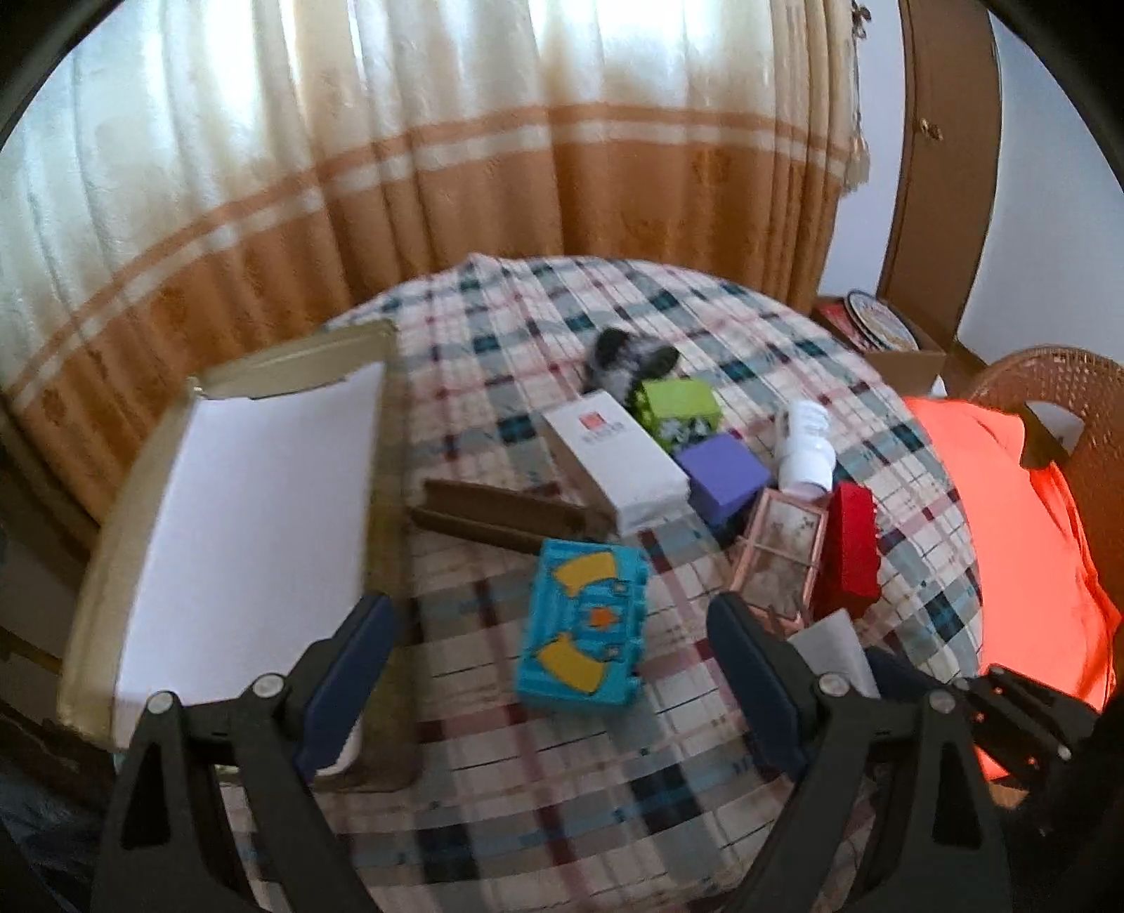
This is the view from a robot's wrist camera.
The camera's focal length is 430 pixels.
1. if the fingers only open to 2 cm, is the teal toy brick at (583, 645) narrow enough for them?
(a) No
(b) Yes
a
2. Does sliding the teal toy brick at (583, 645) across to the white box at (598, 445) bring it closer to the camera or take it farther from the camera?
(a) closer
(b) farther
b
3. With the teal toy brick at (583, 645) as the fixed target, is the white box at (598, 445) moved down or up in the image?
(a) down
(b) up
a
